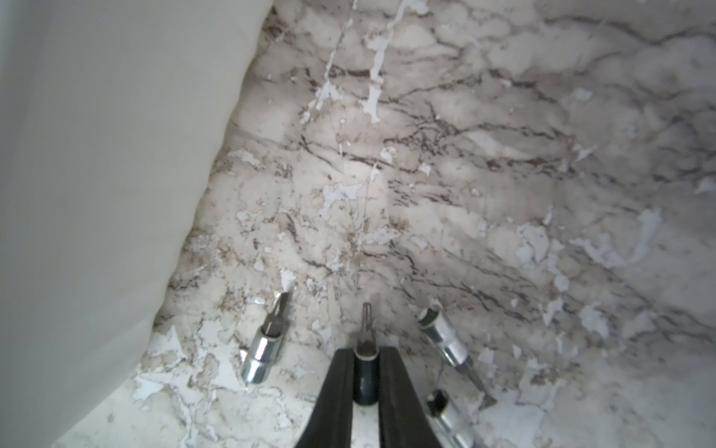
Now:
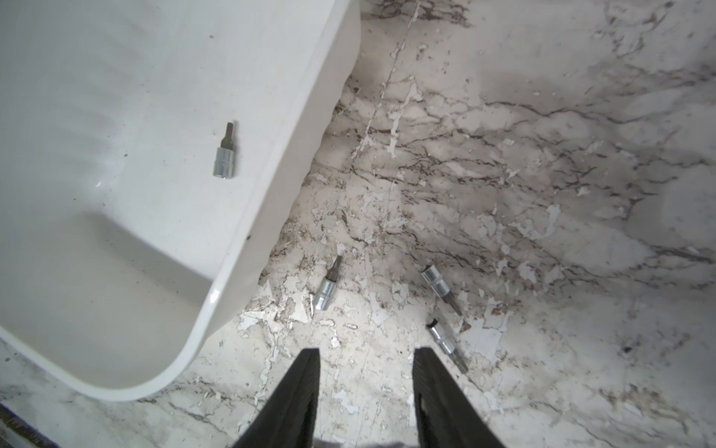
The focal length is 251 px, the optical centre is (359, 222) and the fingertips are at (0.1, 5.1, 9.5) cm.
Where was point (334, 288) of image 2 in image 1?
[277, 344]
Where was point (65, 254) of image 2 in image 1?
out of view
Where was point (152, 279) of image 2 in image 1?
out of view
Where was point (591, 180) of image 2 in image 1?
out of view
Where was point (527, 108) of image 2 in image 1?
[621, 30]
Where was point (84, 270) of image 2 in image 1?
out of view
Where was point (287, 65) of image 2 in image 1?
out of view
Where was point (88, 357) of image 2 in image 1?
out of view
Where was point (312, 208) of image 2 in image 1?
[237, 211]
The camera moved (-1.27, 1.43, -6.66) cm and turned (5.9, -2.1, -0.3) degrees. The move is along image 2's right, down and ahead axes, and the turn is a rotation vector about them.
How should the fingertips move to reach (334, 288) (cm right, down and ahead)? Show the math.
Same point in image 1: (277, 344)
Lens distortion: small
With the camera's turn undone = (277, 344) rotated by (-5.9, 2.1, 0.3) degrees = (282, 376)
Shift in y = 376 - 288 = 88 px
Pixels from centre = 376 - 222 = 154 px
Depth = (focal length * move down - pixels from centre * move ahead) / shift = (251 * 1.43 - 154 * (-6.66)) / 88 = (358.93 - (-1025.64)) / 88 = 1384.57 / 88 = 15.7 cm
Right of the camera: about -1.6 cm
Down from the camera: about 3.9 cm
From the fingertips = (right, down, depth) - fingertips = (-1.6, 3.9, 15.7) - (0.1, 5.1, 9.5) = (-1.7, -1.2, 6.2) cm
Is that point where the fingertips would close? no
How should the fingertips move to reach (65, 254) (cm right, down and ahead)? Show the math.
Same point in image 1: out of view, so can't triangulate
Estimated depth: about 16.6 cm
Right of the camera = (x - centre x) * depth / focal length = (65 - 359) * 16.6 / 251 = -19.4 cm
Down from the camera = (y - centre y) * depth / focal length = (254 - 222) * 16.6 / 251 = 2.1 cm
From the fingertips = (right, down, depth) - fingertips = (-19.4, 2.1, 16.6) - (0.1, 5.1, 9.5) = (-19.5, -3.0, 7.1) cm
Is that point where the fingertips would close? no
